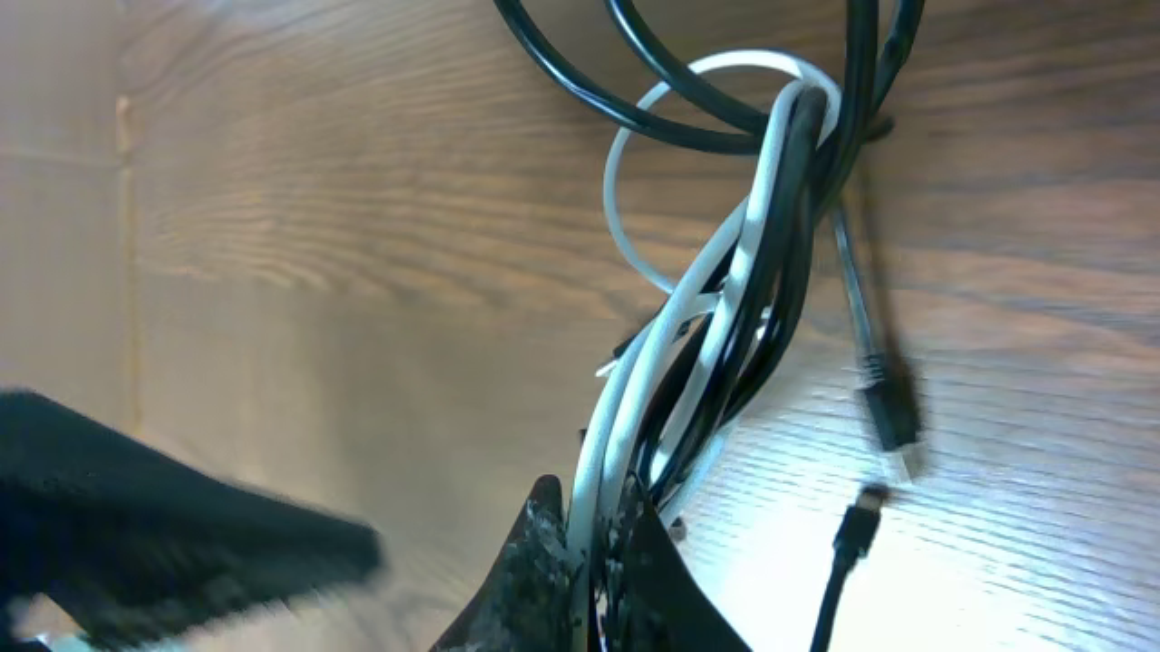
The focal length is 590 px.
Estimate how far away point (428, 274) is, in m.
0.355
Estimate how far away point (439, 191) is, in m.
0.344
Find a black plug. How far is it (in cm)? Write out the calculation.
Pixel: (889, 392)
Edges: (876, 353), (916, 477)
Size in the image = √((916 - 876)² + (477 - 353)²) = 130 px
True size ≈ 4.3 cm
Distance from the camera = focal length × true size / size in the image = 590 × 4.3 / 130 = 19.5 cm
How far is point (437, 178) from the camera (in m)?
0.345
